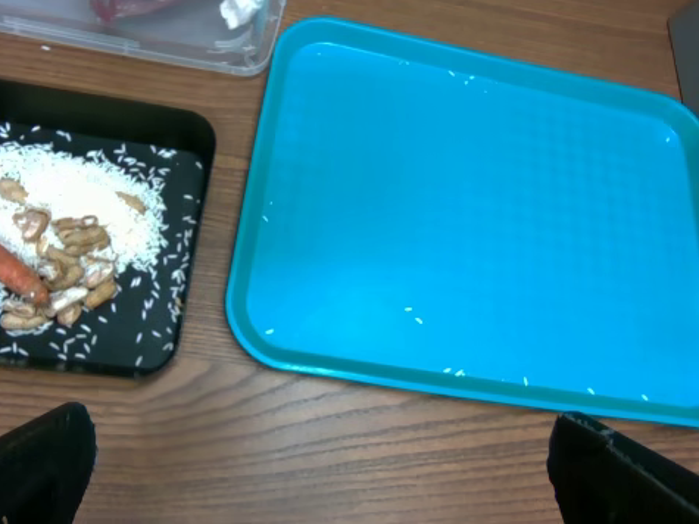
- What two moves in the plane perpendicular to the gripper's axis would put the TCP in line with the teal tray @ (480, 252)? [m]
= 0.126 to the right, 0.091 down
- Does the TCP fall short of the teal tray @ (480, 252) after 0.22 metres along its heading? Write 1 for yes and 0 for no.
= 1
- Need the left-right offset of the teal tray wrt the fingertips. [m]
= 0.126 to the right
